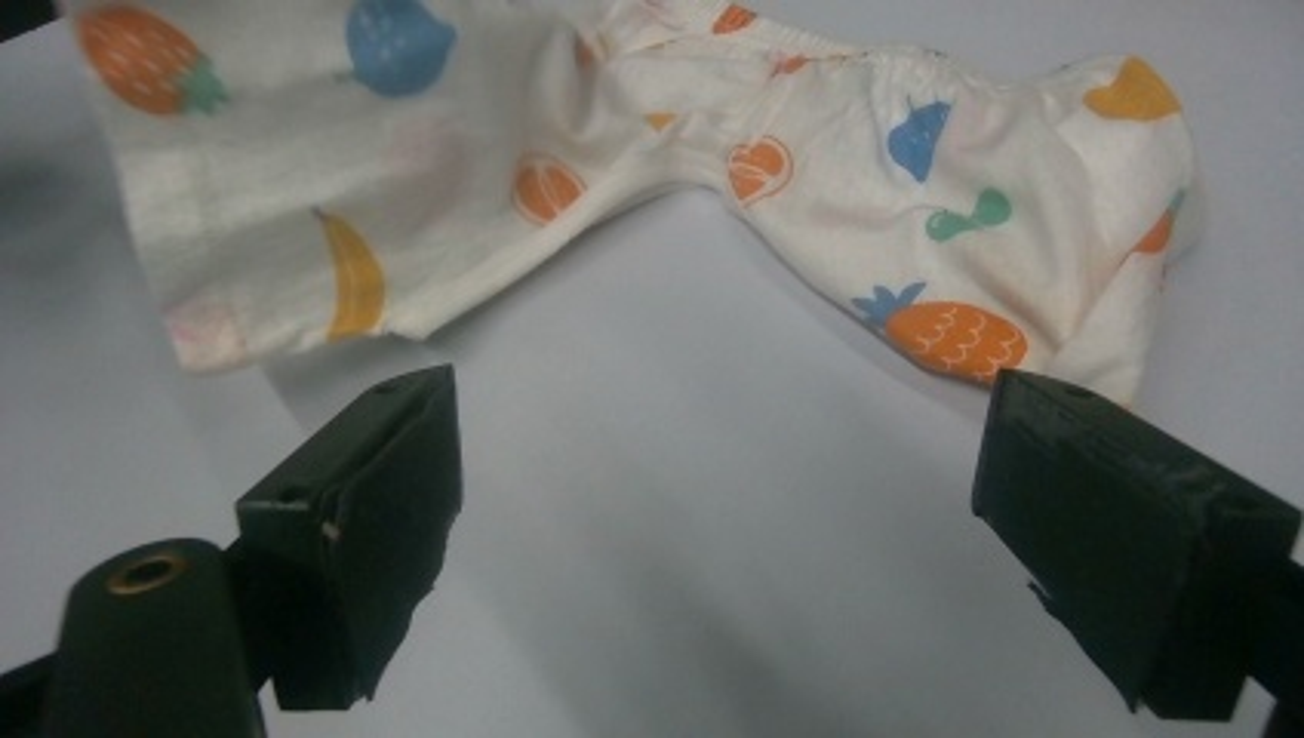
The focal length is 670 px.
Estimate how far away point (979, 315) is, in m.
0.179
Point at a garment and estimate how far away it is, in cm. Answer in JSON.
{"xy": [647, 170], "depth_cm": 23.8}
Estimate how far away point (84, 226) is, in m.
0.279
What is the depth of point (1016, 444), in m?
0.085
